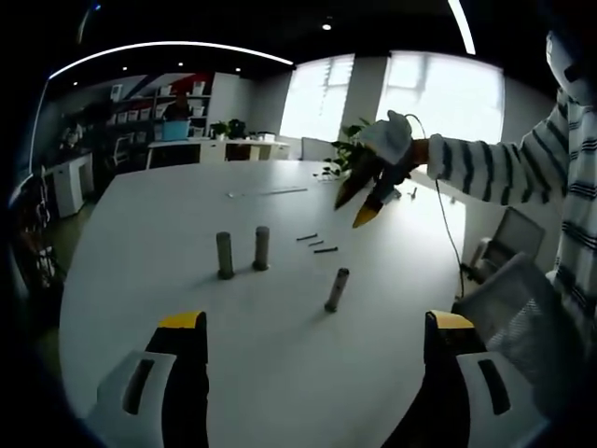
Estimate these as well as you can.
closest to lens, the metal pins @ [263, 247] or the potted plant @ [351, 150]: metal pins
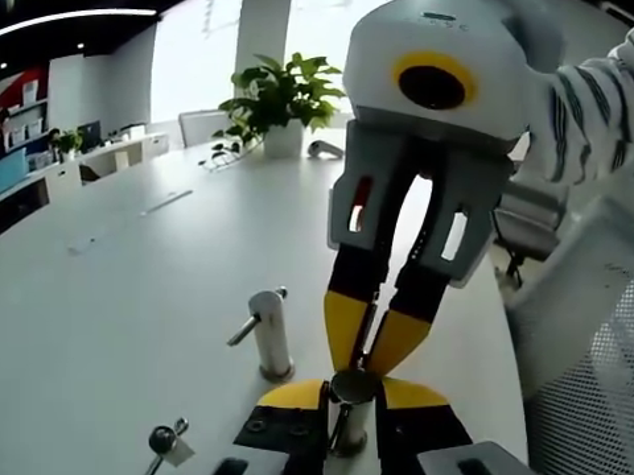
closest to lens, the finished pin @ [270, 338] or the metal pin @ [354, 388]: metal pin
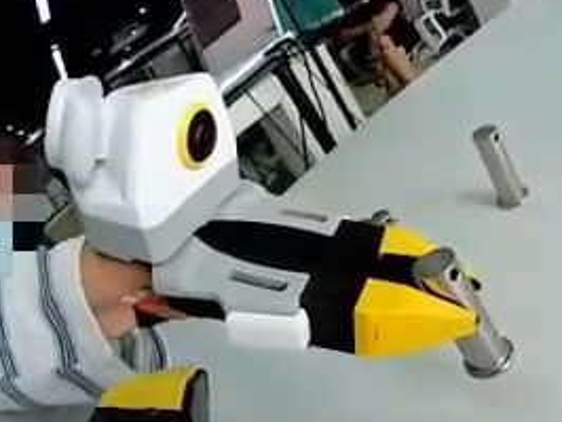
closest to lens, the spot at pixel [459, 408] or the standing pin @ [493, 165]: spot at pixel [459, 408]
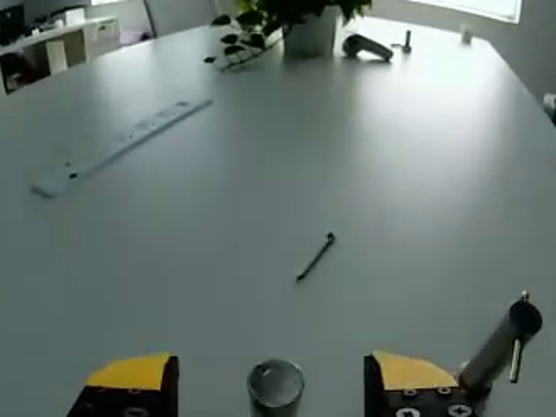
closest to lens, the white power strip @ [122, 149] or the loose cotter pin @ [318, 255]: loose cotter pin
